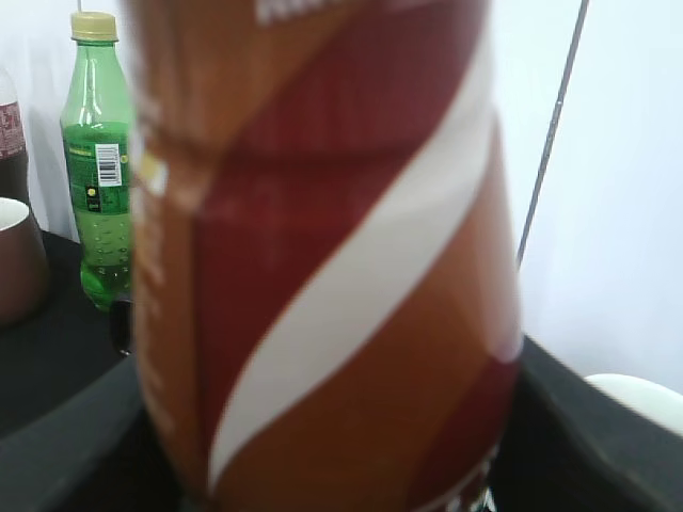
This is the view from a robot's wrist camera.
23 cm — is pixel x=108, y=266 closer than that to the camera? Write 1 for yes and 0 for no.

0

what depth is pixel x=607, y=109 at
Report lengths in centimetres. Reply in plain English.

Looking through the camera, pixel x=607, y=109 is about 42.7 cm away.

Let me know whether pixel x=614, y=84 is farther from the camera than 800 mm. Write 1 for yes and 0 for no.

0

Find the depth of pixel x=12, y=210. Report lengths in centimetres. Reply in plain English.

Relative to the camera, pixel x=12, y=210 sits at a depth of 50.6 cm.

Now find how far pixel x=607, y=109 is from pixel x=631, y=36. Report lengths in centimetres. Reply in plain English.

A straight line from pixel x=631, y=36 to pixel x=607, y=109 would be 5.6 cm long.

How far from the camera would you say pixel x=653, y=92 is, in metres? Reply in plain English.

From the viewpoint of this photo, pixel x=653, y=92 is 0.411 m away.

